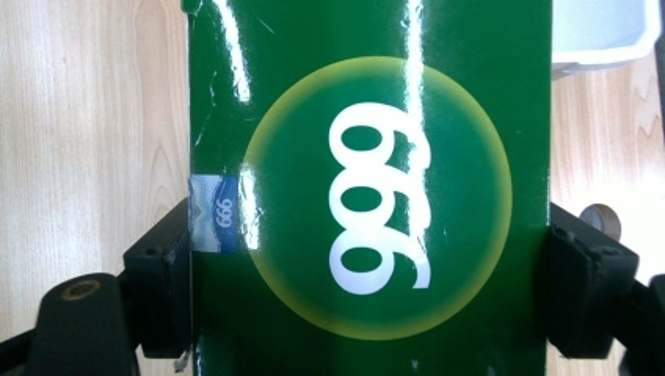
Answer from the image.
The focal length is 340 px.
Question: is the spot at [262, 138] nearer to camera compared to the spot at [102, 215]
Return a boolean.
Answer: True

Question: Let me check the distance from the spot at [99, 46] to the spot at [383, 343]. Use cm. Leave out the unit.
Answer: 30.5

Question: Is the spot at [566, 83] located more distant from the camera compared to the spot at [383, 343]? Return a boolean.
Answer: True

